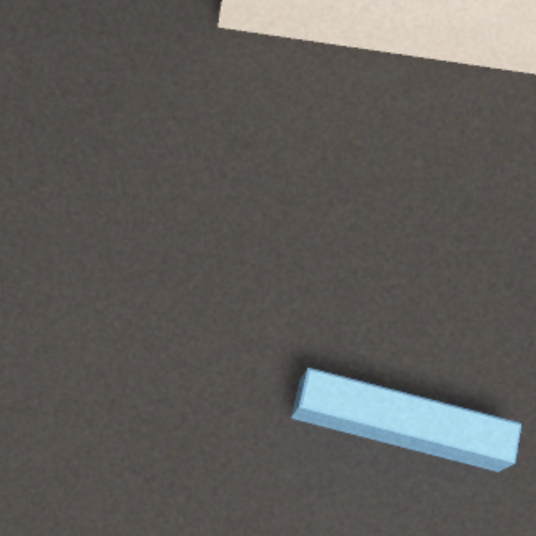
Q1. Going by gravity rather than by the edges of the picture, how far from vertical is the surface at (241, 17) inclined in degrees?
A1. 0

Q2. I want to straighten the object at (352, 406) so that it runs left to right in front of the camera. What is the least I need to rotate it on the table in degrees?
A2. 13

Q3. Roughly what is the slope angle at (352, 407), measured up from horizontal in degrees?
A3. 1

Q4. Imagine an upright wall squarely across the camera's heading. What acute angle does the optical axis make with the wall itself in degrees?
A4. 18

